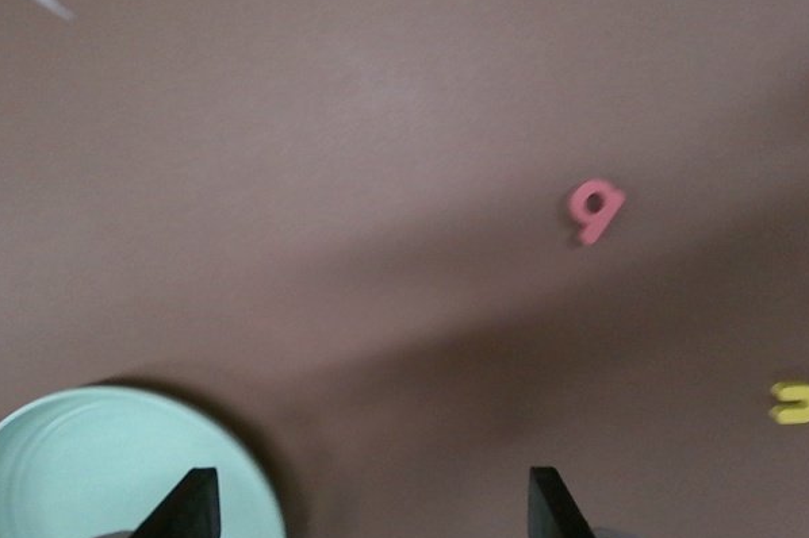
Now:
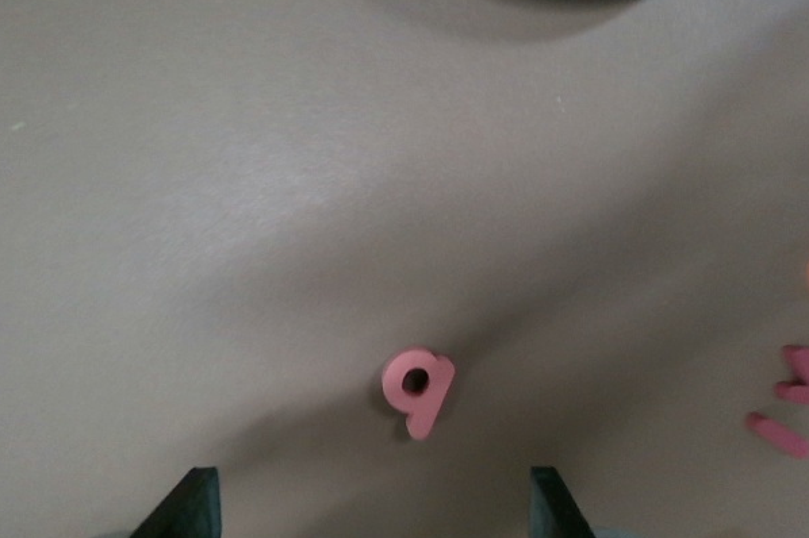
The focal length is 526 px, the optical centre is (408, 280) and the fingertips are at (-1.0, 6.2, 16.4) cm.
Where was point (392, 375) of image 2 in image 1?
[580, 194]
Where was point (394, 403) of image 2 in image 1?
[575, 215]
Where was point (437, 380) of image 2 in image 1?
[610, 204]
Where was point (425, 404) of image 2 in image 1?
[597, 220]
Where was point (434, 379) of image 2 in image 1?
[608, 203]
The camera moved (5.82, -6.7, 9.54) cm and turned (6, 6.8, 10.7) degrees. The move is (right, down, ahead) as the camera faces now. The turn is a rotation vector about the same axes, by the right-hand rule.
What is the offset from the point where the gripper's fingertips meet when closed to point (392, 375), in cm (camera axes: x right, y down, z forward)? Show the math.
Same point in image 1: (580, 194)
Lens distortion: small
Corrected for the turn = (580, 194) rotated by (-6, -6.8, -10.7) degrees = (499, 228)
Shift in y = 228 - 375 = -147 px
Pixels from centre = 228 - 280 = -52 px
Depth = (focal length * move down - pixels from centre * move ahead) / shift = (526 * (-6.7) - (-52) * 9.54) / (-147) = (-3524.2 - (-496.08)) / (-147) = -3028.12 / (-147) = 20.6 cm
Right of the camera = (x - centre x) * depth / focal length = (392 - 408) * 20.6 / 526 = -0.6 cm
Down from the camera = (y - centre y) * depth / focal length = (375 - 280) * 20.6 / 526 = 3.7 cm
From the fingertips = (right, down, depth) - fingertips = (-0.6, 3.7, 20.6) - (-1.0, 6.2, 16.4) = (0.4, -2.5, 4.2) cm
Between the fingers? no
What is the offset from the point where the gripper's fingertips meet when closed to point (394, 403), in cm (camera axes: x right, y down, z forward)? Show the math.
Same point in image 1: (575, 215)
Lens distortion: small
Corrected for the turn = (575, 215) rotated by (-6, -6.8, -10.7) degrees = (498, 248)
Shift in y = 248 - 403 = -155 px
Pixels from centre = 248 - 280 = -32 px
Depth = (focal length * move down - pixels from centre * move ahead) / shift = (526 * (-6.7) - (-32) * 9.54) / (-155) = (-3524.2 - (-305.28)) / (-155) = -3218.92 / (-155) = 20.8 cm
Right of the camera = (x - centre x) * depth / focal length = (394 - 408) * 20.8 / 526 = -0.6 cm
Down from the camera = (y - centre y) * depth / focal length = (403 - 280) * 20.8 / 526 = 4.9 cm
From the fingertips = (right, down, depth) - fingertips = (-0.6, 4.9, 20.8) - (-1.0, 6.2, 16.4) = (0.4, -1.3, 4.4) cm
Between the fingers? no
